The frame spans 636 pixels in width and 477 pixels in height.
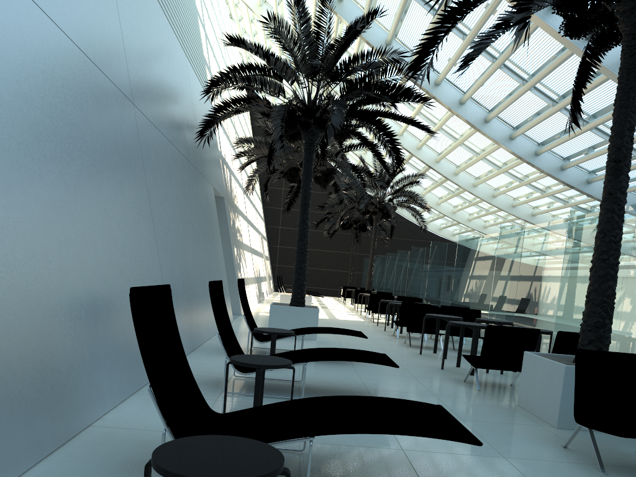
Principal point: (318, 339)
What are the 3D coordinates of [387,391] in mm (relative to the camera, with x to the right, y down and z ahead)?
(841, 630, 6521)

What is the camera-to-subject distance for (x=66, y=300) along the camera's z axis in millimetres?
4054

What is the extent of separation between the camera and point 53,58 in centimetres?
442

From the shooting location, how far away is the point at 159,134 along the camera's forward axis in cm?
797

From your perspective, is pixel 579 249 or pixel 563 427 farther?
pixel 579 249

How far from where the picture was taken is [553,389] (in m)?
5.56

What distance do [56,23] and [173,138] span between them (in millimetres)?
4400

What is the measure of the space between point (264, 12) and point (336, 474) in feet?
76.3

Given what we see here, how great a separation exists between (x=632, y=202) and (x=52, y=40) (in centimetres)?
1786

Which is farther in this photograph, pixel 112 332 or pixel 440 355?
pixel 440 355

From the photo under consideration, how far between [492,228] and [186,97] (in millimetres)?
22189

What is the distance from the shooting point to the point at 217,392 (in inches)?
224

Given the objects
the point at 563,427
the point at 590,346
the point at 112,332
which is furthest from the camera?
the point at 590,346

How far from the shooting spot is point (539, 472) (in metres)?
4.03

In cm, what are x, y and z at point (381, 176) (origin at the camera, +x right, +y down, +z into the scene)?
(274, -702, 2330)

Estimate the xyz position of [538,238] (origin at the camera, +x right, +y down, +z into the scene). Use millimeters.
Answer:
(4148, -1899, 10172)

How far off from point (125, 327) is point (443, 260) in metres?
12.8

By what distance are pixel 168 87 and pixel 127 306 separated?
210 inches

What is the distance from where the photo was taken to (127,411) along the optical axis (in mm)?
4669

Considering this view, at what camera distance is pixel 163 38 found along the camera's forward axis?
364 inches

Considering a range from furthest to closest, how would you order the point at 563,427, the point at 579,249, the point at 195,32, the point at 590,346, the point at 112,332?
the point at 195,32 → the point at 579,249 → the point at 590,346 → the point at 563,427 → the point at 112,332

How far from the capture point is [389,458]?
4060mm

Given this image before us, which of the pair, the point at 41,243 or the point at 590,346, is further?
the point at 590,346
